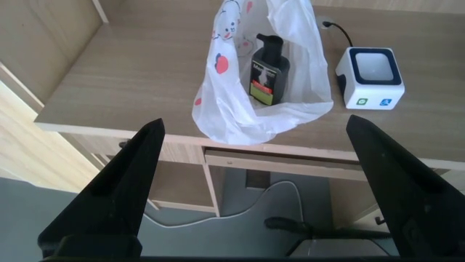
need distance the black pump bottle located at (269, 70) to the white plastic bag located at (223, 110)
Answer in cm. Roughly 11.5 cm
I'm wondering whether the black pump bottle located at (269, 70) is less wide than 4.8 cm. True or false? False
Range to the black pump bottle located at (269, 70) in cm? Roughly 41.3 cm
